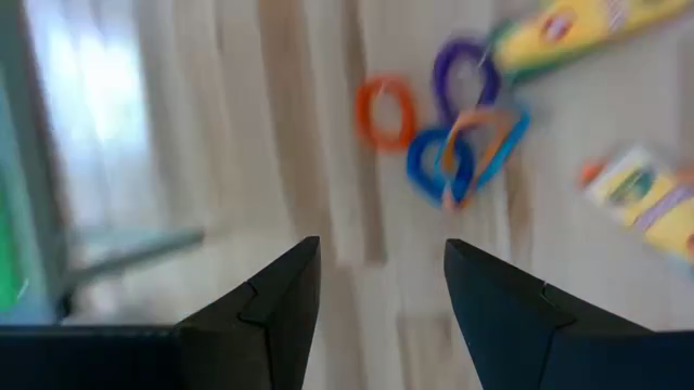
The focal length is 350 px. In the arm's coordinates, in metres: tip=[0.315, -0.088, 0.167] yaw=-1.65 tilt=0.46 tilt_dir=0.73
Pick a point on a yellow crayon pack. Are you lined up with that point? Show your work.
Yellow crayon pack: at (637, 189)
Where the gripper would land: (436, 215)
Error right in the image ≈ 0.115 m
Error up in the image ≈ 0.020 m
Image right, in the arm's axes = (cos(yaw), sin(yaw)) = (cos(-1.65), sin(-1.65)) = (-0.079, -0.997)
Image up, in the arm's axes = (-sin(yaw), cos(yaw)) = (0.997, -0.079)
Move = error right × image right + error up × image up = 0.115 × (-0.079, -0.997) + 0.020 × (0.997, -0.079) = (0.011, -0.116) m
Goal = tip + move = (0.315, -0.088) + (0.011, -0.116) = (0.326, -0.204) m
Length of the move = √(0.011² + (-0.116)²) = 0.117 m
Lined up (within 0.02 m)? 0.117 ≥ 0.02, so no
